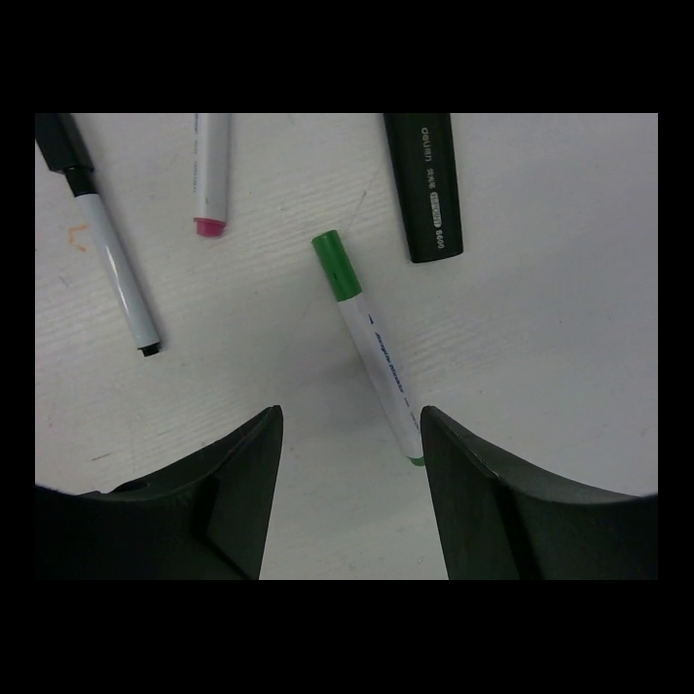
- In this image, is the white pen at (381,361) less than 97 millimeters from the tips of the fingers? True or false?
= True
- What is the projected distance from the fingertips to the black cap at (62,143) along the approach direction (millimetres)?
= 77
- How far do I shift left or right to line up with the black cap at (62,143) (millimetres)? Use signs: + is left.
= 114
